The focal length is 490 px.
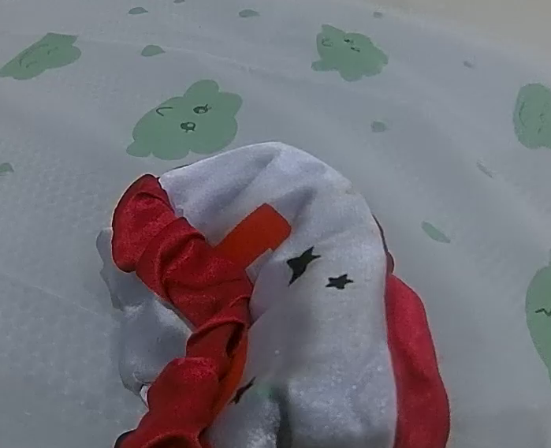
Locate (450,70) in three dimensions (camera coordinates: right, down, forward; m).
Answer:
(0.110, -0.097, 0.281)

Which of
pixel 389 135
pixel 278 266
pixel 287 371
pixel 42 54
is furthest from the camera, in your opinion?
pixel 42 54

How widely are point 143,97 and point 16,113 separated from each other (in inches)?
2.53

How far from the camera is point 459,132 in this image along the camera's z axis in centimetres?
23.5

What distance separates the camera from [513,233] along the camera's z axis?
0.618ft

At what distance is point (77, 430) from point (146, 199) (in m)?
0.063

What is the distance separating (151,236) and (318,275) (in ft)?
0.166

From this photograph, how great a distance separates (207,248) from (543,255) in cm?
14.8

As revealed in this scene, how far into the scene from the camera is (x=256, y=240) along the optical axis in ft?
0.334

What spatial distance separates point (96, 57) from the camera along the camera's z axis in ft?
0.829

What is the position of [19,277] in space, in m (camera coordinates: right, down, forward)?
(-0.084, 0.016, 0.144)

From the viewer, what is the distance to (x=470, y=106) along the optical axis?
0.838ft

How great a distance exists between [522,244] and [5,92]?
0.260 m

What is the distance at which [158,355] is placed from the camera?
0.119 m

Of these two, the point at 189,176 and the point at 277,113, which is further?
the point at 277,113

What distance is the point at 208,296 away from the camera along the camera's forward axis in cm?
10.0

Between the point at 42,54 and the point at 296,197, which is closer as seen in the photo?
the point at 296,197

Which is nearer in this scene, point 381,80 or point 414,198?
point 414,198

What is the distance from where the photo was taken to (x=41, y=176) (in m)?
0.180

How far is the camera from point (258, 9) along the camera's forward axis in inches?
12.22

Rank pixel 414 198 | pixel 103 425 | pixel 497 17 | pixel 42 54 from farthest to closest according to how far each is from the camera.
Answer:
pixel 497 17 > pixel 42 54 > pixel 414 198 > pixel 103 425

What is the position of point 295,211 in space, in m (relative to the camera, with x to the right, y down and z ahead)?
(0.004, -0.003, 0.101)

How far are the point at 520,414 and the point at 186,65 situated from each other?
226 mm
